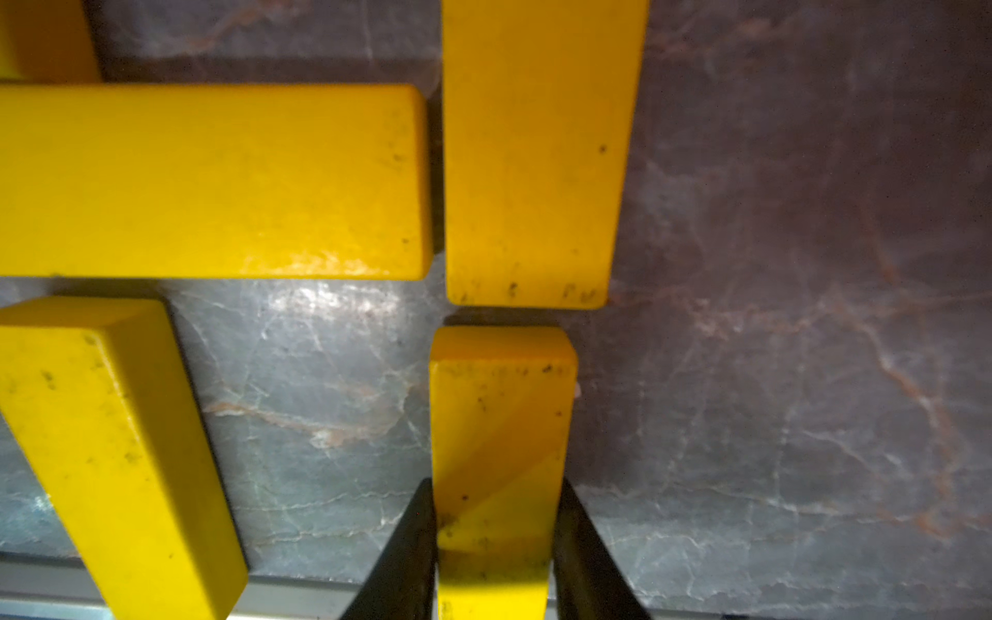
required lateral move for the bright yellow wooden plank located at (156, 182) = left
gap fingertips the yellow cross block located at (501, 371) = 4.4 centimeters
